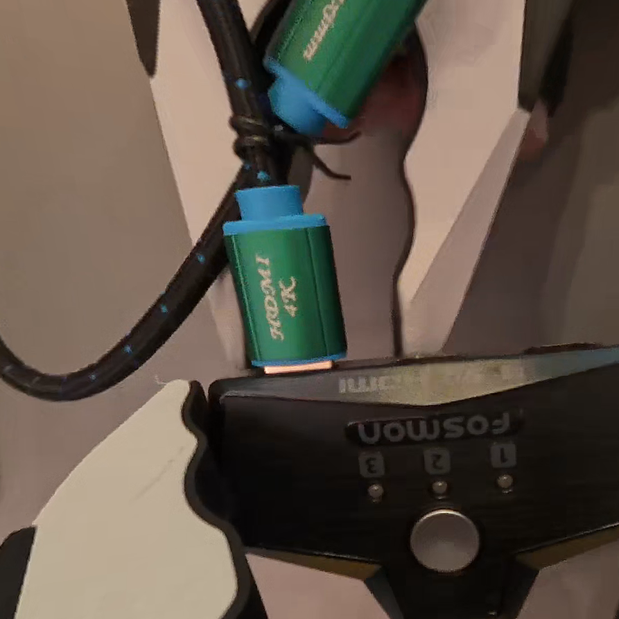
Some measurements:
Input: Which of these two is further from the camera: the surface at column 73, row 607, the surface at column 460, row 155?
Options: the surface at column 73, row 607 | the surface at column 460, row 155
Output: the surface at column 460, row 155
Input: Who's closer to the camera, the surface at column 568, row 566 or the surface at column 136, row 136?
Options: the surface at column 568, row 566 | the surface at column 136, row 136
Output: the surface at column 568, row 566
Input: How far does the surface at column 136, row 136 sit from the surface at column 568, row 566?
Options: 264 millimeters | 156 millimeters
Output: 264 millimeters
Input: distance camera the surface at column 400, row 195
Options: 245 millimeters | 171 millimeters
Output: 245 millimeters
Input: In this picture, how far from the camera is the surface at column 301, row 154?
Options: 145 millimeters | 255 millimeters | 448 millimeters | 82 millimeters
Output: 145 millimeters
Input: Checking: how far is the surface at column 501, row 337 from my camera right now?
Options: 700 millimeters | 226 millimeters | 398 millimeters
Output: 226 millimeters
Input: The surface at column 400, row 195 to the surface at column 73, row 607, how far?
Options: 64 millimeters | 203 millimeters | 114 millimeters
Output: 203 millimeters
